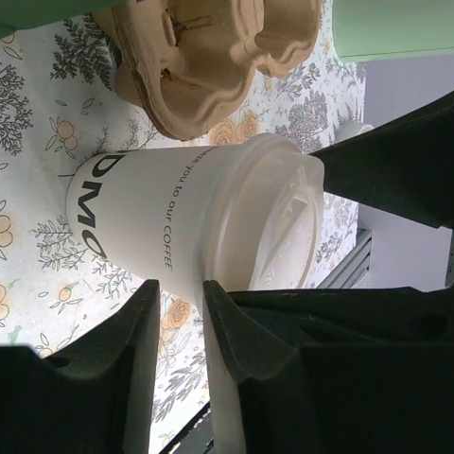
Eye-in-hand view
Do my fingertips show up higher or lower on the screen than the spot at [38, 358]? higher
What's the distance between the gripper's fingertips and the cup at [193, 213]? around 1.1 inches
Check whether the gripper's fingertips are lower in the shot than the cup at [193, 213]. yes
